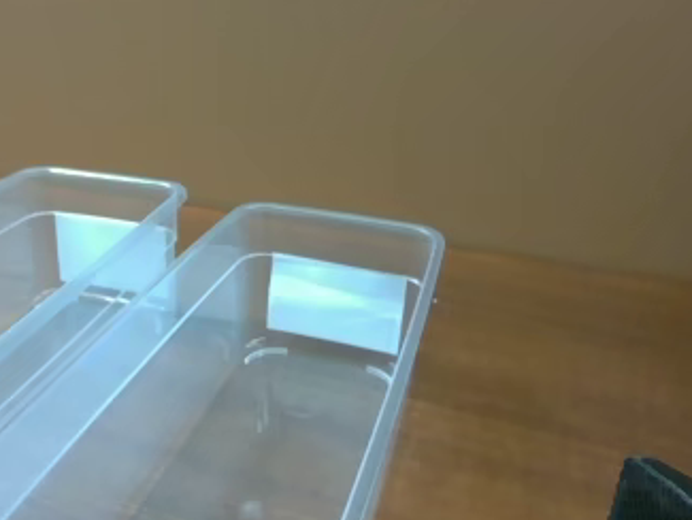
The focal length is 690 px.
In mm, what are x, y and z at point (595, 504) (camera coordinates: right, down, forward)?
(125, 123, 367)

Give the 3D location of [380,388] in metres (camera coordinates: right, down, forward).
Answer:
(0.020, 0.080, 0.439)

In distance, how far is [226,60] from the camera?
0.619m

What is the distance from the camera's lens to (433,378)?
1.485 ft

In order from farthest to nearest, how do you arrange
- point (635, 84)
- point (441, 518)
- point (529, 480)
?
point (635, 84) > point (529, 480) > point (441, 518)

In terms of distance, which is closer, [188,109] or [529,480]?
[529,480]

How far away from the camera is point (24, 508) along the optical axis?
0.328 metres

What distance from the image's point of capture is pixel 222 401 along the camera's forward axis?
415 mm

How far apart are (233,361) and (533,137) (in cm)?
31.2

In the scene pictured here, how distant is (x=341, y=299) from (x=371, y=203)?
212 mm

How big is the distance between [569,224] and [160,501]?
416mm

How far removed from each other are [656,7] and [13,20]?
22.76 inches

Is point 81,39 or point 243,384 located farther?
point 81,39

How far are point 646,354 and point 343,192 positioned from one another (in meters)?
0.287

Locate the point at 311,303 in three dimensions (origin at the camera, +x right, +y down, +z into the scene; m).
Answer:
(-0.024, 0.028, 0.458)

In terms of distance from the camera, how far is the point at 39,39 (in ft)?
2.156

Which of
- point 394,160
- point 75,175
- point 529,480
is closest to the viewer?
point 529,480

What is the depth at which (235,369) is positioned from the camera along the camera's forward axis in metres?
0.445

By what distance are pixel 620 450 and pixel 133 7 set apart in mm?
534

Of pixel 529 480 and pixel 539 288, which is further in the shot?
pixel 539 288

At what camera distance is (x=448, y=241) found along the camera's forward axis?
0.642 m

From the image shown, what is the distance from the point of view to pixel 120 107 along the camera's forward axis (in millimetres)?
667

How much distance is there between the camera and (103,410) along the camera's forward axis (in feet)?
1.303
